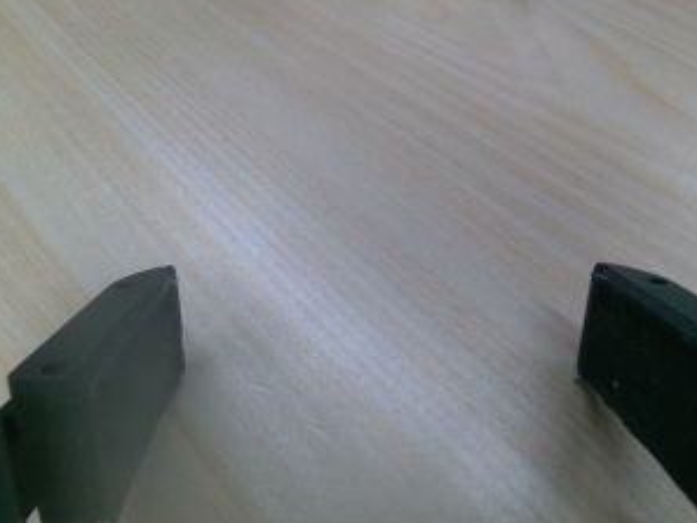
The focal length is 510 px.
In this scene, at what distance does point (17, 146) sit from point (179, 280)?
6.2cm

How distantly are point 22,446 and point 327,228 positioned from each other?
7.6 centimetres

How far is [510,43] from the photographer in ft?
0.499

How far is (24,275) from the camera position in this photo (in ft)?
0.369

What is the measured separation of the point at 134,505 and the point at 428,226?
0.084m

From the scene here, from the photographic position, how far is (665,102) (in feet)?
0.464

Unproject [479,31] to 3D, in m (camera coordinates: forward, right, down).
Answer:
(0.154, 0.040, -0.069)

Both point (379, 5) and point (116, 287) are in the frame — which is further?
point (379, 5)

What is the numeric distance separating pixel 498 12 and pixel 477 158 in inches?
2.33

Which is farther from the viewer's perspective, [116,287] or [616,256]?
[616,256]

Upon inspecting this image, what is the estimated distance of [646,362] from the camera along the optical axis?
76mm

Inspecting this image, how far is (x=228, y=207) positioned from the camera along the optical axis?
122mm

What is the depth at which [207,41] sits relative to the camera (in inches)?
5.96

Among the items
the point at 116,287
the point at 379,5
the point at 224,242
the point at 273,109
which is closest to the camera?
the point at 116,287

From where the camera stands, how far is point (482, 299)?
0.113 m

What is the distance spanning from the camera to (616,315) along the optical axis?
0.268 feet

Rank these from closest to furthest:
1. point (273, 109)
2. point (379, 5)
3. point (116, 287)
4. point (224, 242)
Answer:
point (116, 287), point (224, 242), point (273, 109), point (379, 5)

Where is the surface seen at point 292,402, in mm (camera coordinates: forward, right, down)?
(101, -11, 28)

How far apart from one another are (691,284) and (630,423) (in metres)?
0.052

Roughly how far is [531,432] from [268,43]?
0.412 feet

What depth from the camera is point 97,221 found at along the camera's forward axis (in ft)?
0.393

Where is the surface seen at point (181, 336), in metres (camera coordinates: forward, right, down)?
(0.103, -0.034, 0.015)

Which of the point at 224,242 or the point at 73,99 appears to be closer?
the point at 224,242
